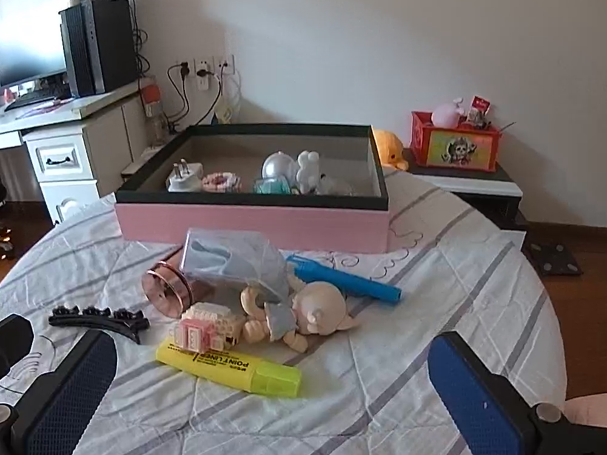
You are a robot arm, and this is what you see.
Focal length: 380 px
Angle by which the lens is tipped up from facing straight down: 59 deg
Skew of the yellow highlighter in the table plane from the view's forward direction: 74 deg
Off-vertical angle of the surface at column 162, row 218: 2 deg
